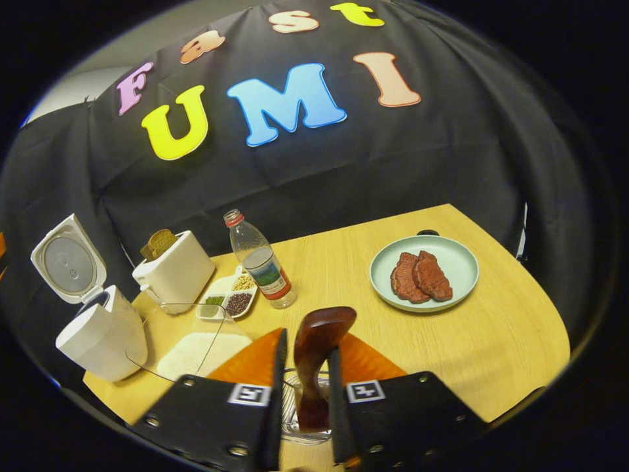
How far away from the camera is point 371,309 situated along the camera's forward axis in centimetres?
31.8

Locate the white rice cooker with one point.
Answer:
(101, 334)

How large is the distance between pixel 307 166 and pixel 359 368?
0.62 m

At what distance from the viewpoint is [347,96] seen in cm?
51.3

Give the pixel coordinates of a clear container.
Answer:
(170, 311)

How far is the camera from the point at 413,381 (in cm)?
6.2

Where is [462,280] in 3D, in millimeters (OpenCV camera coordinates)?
(254, 84, 285)

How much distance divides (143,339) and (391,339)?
522 mm

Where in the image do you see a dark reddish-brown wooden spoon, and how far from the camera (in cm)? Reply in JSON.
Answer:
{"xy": [317, 347], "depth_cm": 9.2}

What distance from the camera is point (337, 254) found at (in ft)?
1.61

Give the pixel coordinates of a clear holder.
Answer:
(293, 419)

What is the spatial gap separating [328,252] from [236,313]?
0.27m

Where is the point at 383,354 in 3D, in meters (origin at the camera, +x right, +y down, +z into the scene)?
(0.098, 0.183, 0.237)

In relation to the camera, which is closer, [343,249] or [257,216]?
[343,249]

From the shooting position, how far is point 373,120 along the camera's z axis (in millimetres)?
539

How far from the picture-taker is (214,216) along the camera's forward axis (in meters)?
0.70

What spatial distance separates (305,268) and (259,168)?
1.292 feet

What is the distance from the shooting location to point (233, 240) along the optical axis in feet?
1.05

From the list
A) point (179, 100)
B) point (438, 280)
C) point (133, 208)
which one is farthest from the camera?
point (133, 208)

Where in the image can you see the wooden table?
[497,334]

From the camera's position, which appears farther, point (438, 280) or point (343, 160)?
point (343, 160)

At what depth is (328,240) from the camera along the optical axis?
1.843 ft
